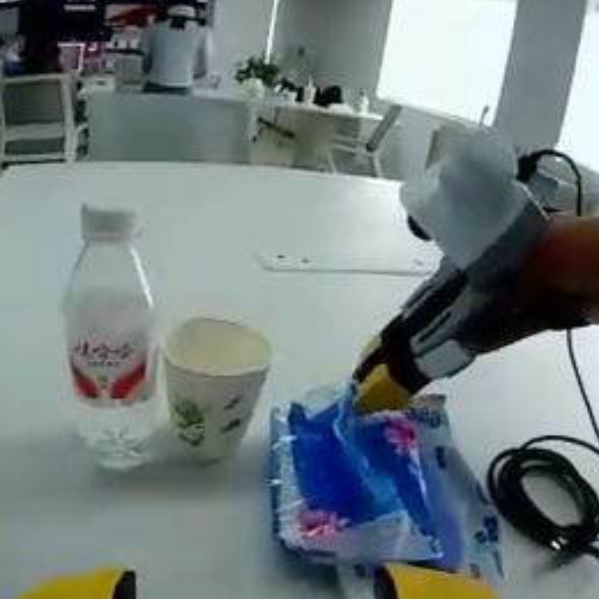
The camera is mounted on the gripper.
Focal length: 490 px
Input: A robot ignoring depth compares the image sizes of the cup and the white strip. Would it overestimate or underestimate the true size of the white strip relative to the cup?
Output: underestimate
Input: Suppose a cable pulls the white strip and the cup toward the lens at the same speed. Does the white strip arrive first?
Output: no
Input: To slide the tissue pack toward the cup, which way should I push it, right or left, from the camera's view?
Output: left
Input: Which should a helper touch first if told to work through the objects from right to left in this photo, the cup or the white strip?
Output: the white strip
